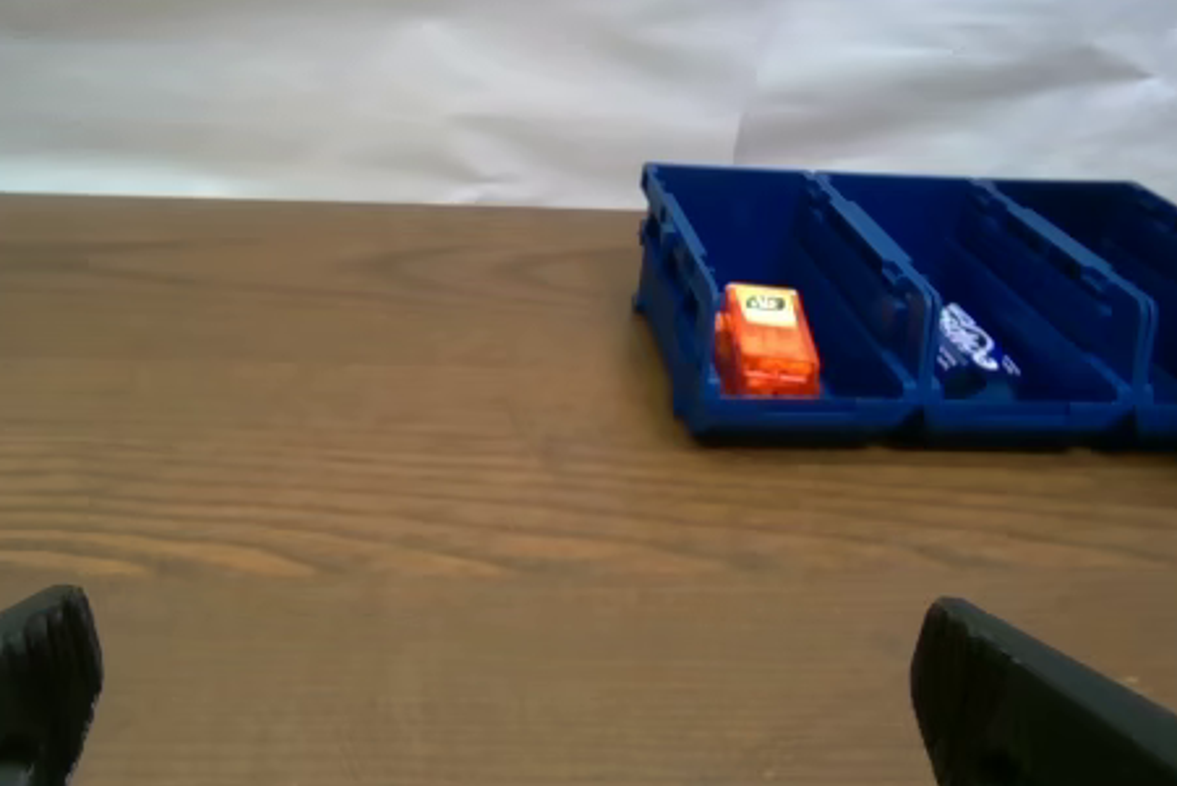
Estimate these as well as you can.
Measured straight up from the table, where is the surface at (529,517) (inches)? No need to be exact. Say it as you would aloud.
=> Zero inches
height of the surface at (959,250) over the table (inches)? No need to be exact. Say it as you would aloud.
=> Two inches
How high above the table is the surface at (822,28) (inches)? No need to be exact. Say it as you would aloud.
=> Five inches
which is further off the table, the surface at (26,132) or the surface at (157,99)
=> The surface at (157,99)
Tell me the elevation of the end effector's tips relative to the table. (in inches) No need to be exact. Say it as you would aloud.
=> Seven inches
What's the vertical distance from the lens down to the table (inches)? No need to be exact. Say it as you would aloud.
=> Ten inches
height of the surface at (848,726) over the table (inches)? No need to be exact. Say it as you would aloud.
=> Zero inches
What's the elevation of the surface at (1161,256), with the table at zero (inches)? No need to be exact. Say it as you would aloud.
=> Two inches
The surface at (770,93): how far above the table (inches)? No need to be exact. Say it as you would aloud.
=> Four inches
